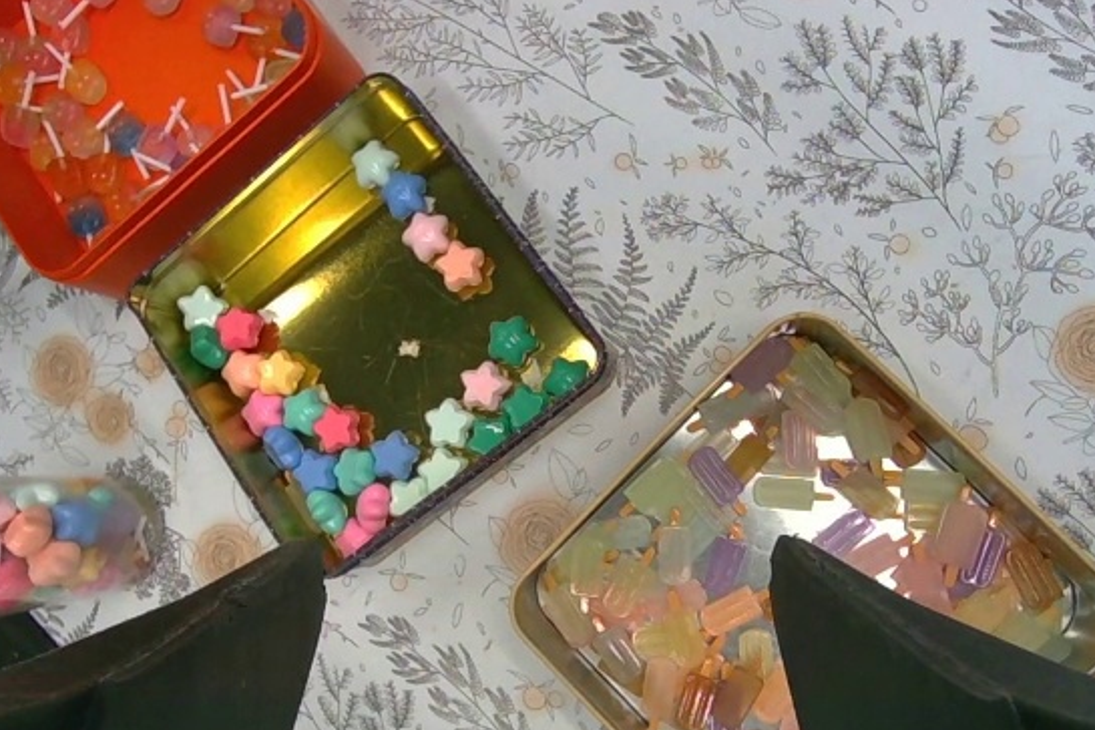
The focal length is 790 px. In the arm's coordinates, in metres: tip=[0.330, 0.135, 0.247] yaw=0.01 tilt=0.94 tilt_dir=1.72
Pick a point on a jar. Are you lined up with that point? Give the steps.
Jar: at (3, 545)
Spot straight below the gripper: (641, 520)
Error right in the image ≈ -0.277 m
Error up in the image ≈ -0.011 m
Image right, in the arm's axes = (cos(yaw), sin(yaw)) = (cos(0.01), sin(0.01)) = (1.000, 0.010)
Image up, in the arm's axes = (-sin(yaw), cos(yaw)) = (-0.010, 1.000)
Move = error right × image right + error up × image up = -0.277 × (1.000, 0.010) + (-0.011) × (-0.010, 1.000) = (-0.277, -0.014) m
New position = tip + move = (0.330, 0.135) + (-0.277, -0.014) = (0.053, 0.121) m
Length of the move = √((-0.277)² + (-0.014)²) = 0.277 m
Lined up (within 0.02 m)? 0.277 ≥ 0.02, so no
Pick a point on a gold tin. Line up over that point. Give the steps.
Gold tin: at (306, 250)
Spot straight below the gripper: (641, 520)
Error right in the image ≈ -0.172 m
Error up in the image ≈ 0.138 m
Image right, in the arm's axes = (cos(yaw), sin(yaw)) = (cos(0.01), sin(0.01)) = (1.000, 0.010)
Image up, in the arm's axes = (-sin(yaw), cos(yaw)) = (-0.010, 1.000)
Move = error right × image right + error up × image up = -0.172 × (1.000, 0.010) + 0.138 × (-0.010, 1.000) = (-0.173, 0.136) m
New position = tip + move = (0.330, 0.135) + (-0.173, 0.136) = (0.157, 0.271) m
Length of the move = √((-0.173)² + 0.136²) = 0.220 m
Lined up already (within 0.02 m)? 0.220 ≥ 0.02, so no
